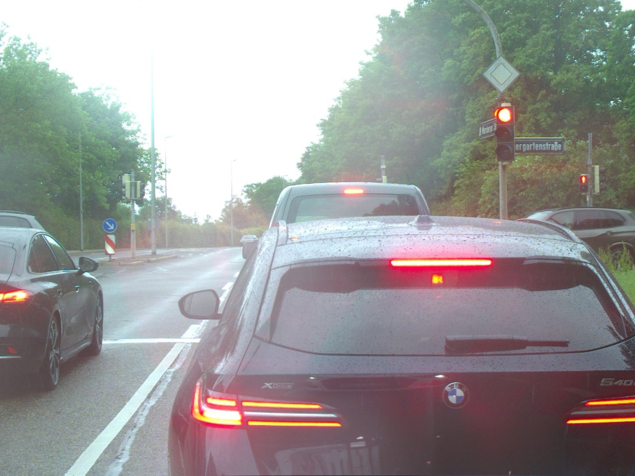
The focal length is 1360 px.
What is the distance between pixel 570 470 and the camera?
4096 millimetres

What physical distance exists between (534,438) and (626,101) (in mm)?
55233

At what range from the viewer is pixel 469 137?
196 ft

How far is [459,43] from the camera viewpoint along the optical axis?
213ft

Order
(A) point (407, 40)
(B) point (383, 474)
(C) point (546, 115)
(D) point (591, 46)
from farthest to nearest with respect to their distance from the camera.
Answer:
(A) point (407, 40) → (D) point (591, 46) → (C) point (546, 115) → (B) point (383, 474)

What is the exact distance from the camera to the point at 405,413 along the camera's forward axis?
418 centimetres

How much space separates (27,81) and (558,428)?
78.3m

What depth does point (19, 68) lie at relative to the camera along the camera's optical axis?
79.8 meters

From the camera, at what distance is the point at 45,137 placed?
79.1 meters

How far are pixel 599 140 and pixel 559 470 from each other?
4897 cm

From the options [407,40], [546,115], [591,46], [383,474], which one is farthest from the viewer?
[407,40]

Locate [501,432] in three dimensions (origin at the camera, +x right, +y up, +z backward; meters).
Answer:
(0.56, -0.59, -4.16)

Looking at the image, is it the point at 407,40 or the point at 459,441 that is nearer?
the point at 459,441

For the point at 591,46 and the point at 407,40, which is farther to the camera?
the point at 407,40

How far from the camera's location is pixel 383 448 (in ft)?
13.1

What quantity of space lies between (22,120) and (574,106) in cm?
3534

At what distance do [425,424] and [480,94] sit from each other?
196ft

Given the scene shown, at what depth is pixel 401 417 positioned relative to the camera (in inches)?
163

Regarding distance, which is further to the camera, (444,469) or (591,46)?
(591,46)

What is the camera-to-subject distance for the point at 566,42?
57.9m

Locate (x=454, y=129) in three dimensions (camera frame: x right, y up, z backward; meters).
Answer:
(7.08, 5.54, -70.10)

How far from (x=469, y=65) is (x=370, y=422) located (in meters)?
59.2

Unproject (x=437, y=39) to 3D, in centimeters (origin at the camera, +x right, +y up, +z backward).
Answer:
(576, 948, -6543)
